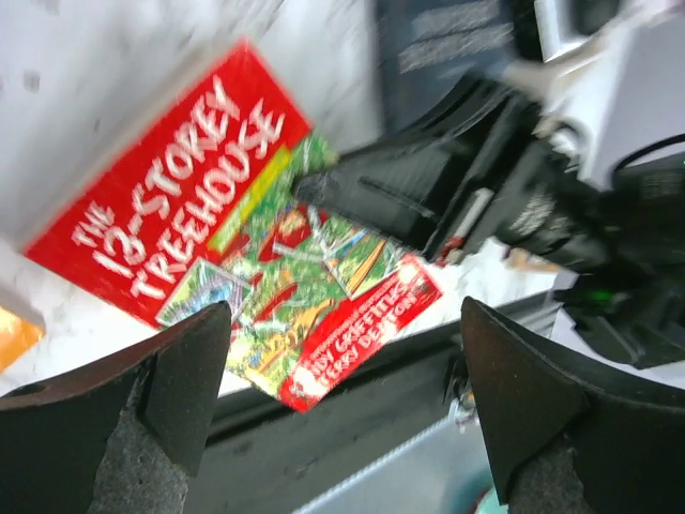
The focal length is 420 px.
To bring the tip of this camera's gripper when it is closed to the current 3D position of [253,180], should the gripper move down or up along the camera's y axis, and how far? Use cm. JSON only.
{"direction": "up", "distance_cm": 5.7}

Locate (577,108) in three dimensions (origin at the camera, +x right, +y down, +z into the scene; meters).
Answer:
(0.322, -0.211, 0.586)

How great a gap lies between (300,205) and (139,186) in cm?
7.9

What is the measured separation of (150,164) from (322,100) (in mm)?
133

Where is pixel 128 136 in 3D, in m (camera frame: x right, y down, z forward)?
(-0.107, -0.059, 0.202)

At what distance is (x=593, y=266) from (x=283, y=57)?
23.2 centimetres

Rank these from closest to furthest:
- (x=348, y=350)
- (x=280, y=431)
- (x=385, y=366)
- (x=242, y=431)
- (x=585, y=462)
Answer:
(x=585, y=462), (x=348, y=350), (x=242, y=431), (x=280, y=431), (x=385, y=366)

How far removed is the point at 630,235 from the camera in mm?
219

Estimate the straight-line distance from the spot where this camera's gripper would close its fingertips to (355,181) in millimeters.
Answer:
96

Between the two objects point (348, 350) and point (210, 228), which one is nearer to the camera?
point (210, 228)

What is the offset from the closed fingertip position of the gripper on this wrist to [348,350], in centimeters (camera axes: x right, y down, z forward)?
(0.1, 4.3, 13.3)

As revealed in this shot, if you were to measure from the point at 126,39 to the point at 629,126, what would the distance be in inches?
30.56

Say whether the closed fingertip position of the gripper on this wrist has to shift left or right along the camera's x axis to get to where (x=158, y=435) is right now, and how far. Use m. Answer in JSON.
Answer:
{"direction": "left", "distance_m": 0.041}

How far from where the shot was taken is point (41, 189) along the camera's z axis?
184 millimetres

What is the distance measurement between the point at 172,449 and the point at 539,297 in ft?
2.379

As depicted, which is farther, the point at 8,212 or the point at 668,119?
the point at 668,119

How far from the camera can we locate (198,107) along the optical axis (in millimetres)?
184

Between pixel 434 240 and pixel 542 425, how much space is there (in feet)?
0.503

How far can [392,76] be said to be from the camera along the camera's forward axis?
0.952 feet

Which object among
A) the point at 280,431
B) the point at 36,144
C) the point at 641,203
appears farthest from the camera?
the point at 280,431

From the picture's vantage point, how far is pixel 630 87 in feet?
2.268

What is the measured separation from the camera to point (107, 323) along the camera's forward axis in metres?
0.222

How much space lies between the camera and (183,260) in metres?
0.208

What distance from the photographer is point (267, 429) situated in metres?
0.333

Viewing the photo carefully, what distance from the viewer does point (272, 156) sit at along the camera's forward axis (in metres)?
0.209

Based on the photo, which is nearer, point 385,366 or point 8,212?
point 8,212

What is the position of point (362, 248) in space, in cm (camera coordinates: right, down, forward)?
(0.8, -0.6, 25.2)
